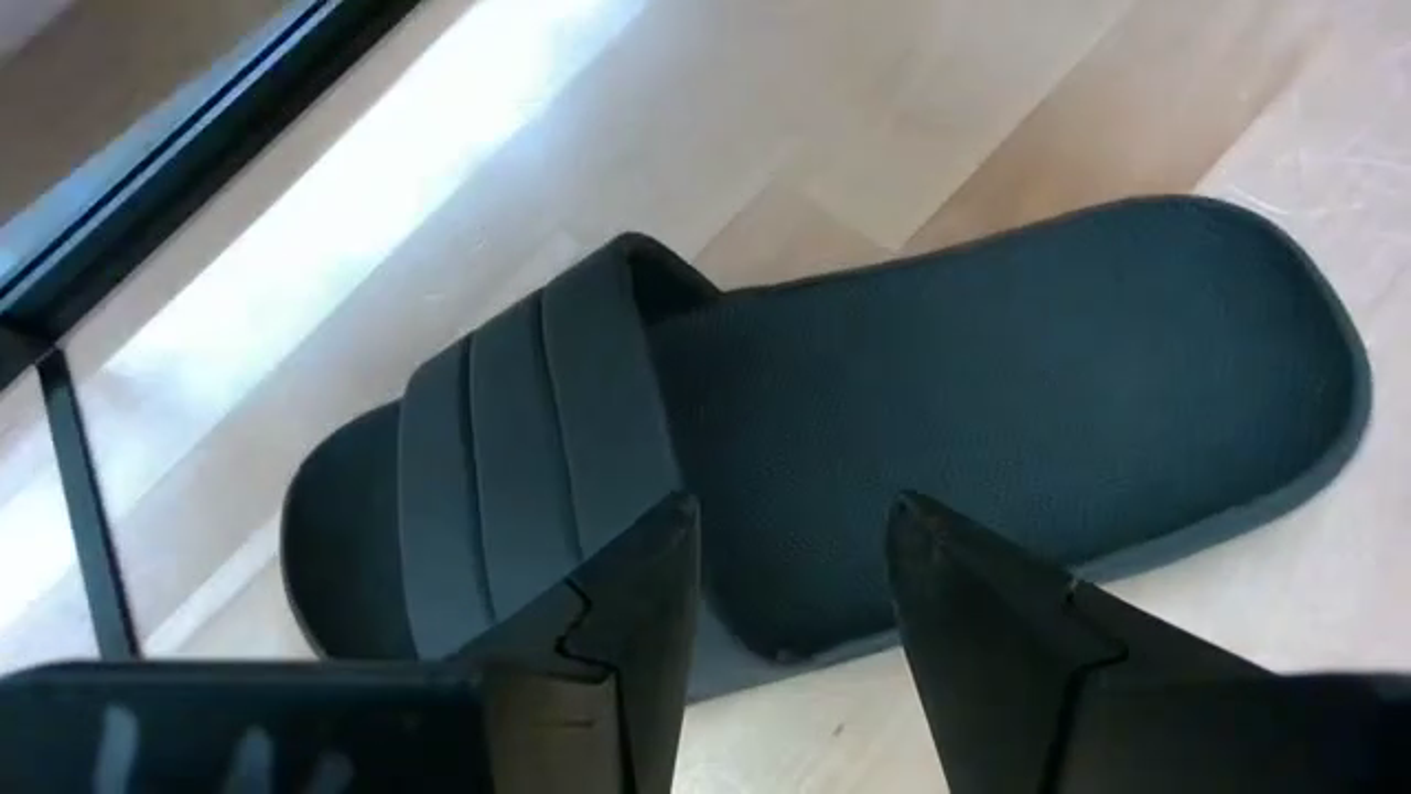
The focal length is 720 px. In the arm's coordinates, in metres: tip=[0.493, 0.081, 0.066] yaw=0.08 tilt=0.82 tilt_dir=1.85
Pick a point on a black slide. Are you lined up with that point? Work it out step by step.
Black slide: at (882, 464)
Spot straight below the gripper: (800, 572)
Gap right in the picture ≈ 0.018 m
Gap up in the picture ≈ 0.022 m
Picture right, in the arm's axes = (cos(yaw), sin(yaw)) = (cos(0.08), sin(0.08)) = (0.997, 0.080)
Picture up, in the arm's axes = (-sin(yaw), cos(yaw)) = (-0.080, 0.997)
Move = gap right × picture right + gap up × picture up = 0.018 × (0.997, 0.080) + 0.022 × (-0.080, 0.997) = (0.016, 0.023) m
New position = tip + move = (0.493, 0.081) + (0.016, 0.023) = (0.509, 0.104) m
Length of the move = √(0.016² + 0.023²) = 0.028 m
Lined up (within 0.02 m)? 0.028 ≥ 0.02, so no
